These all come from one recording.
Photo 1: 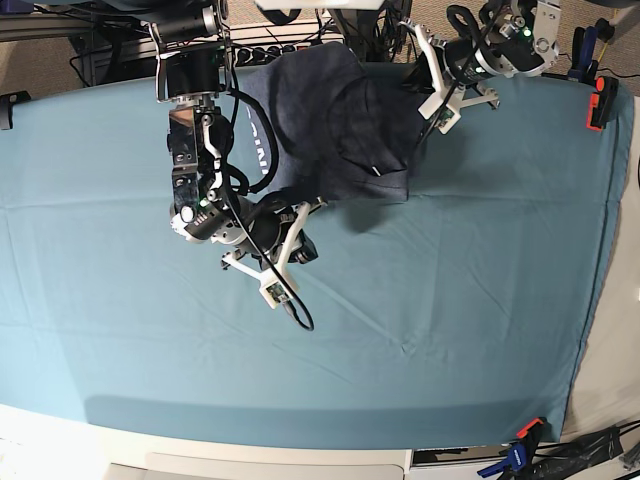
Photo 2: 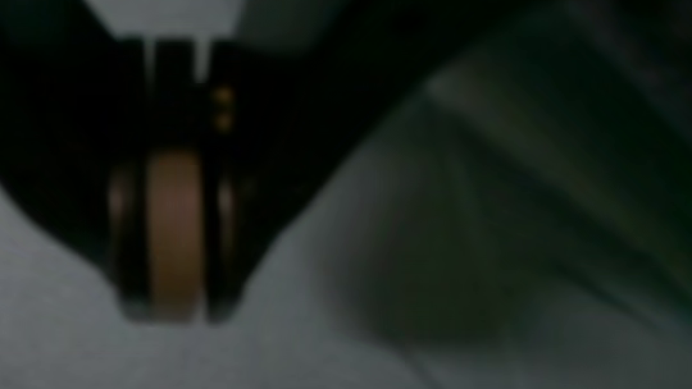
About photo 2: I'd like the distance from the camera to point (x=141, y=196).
I'd estimate 9 centimeters.
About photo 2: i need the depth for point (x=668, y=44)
That's 20 centimeters.
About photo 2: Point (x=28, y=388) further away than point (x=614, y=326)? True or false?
false
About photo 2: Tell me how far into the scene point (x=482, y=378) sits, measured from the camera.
The depth is 20 centimeters.
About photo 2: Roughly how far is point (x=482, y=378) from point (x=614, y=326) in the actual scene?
About 4 centimeters, straight-line.
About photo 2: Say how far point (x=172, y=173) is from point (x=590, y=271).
Approximately 16 centimeters.
